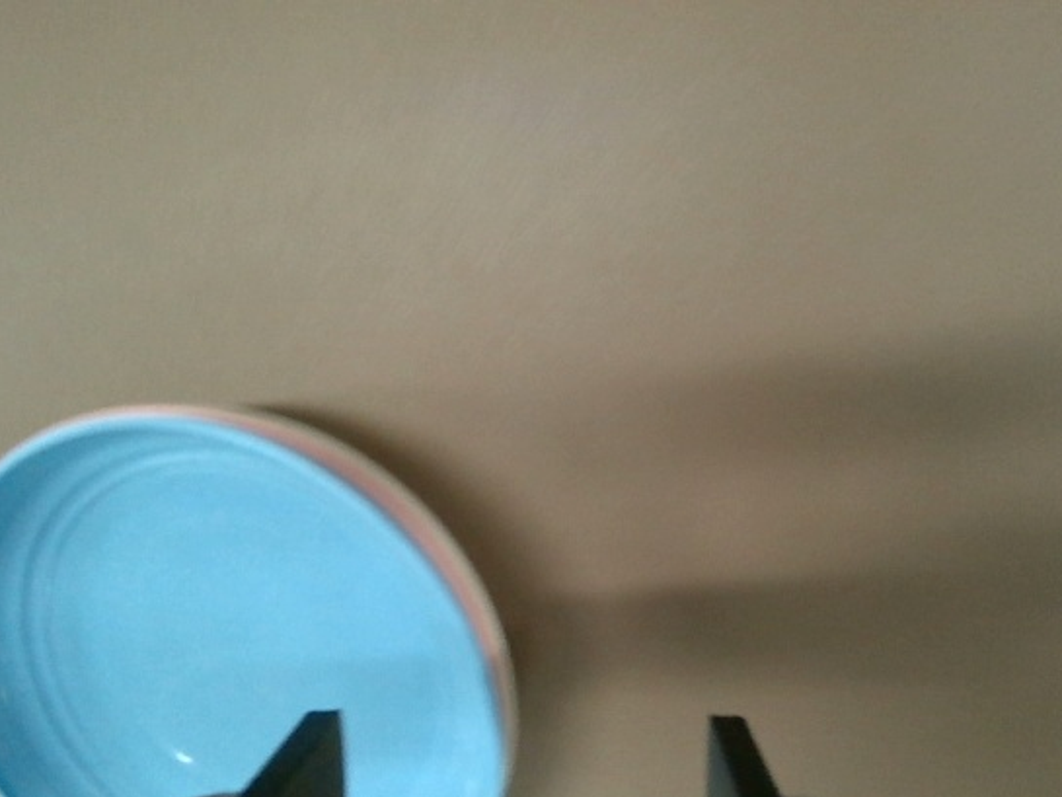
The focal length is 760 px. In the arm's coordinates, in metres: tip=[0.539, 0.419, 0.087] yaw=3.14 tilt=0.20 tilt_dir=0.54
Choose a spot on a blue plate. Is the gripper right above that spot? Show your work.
Blue plate: at (188, 644)
Spot straight below the gripper: (592, 589)
Gap right in the picture ~ -0.141 m
Gap up in the picture ~ -0.020 m
Picture right, in the arm's axes = (cos(yaw), sin(yaw)) = (cos(3.14), sin(3.14)) = (-1.000, 0.002)
Picture up, in the arm's axes = (-sin(yaw), cos(yaw)) = (-0.002, -1.000)
Move = gap right * picture right + gap up * picture up = -0.141 * (-1.000, 0.002) + (-0.020) * (-0.002, -1.000) = (0.141, 0.020) m
Goal = tip + move = (0.539, 0.419) + (0.141, 0.020) = (0.680, 0.439) m
Distance to move = sqrt(0.141**2 + 0.020**2) = 0.142 m
Lined up (within 0.02 m)? 0.142 >= 0.02, so no
